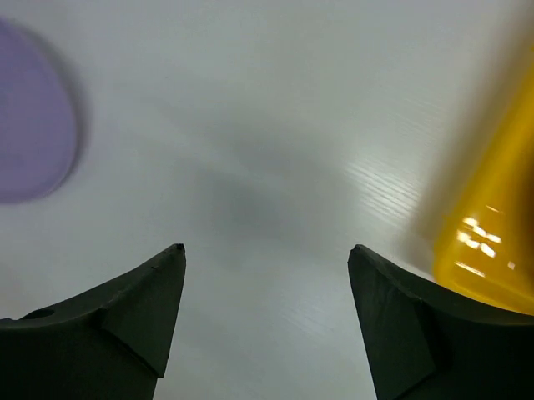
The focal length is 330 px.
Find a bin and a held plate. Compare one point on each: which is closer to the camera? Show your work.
Bin: at (492, 226), depth ≈ 26.8 cm
Held plate: at (29, 125), depth ≈ 34.5 cm
Compare the depths: 26.8 < 34.5
Closer: bin
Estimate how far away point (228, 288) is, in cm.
32.3
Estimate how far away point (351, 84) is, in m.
0.28
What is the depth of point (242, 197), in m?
0.31
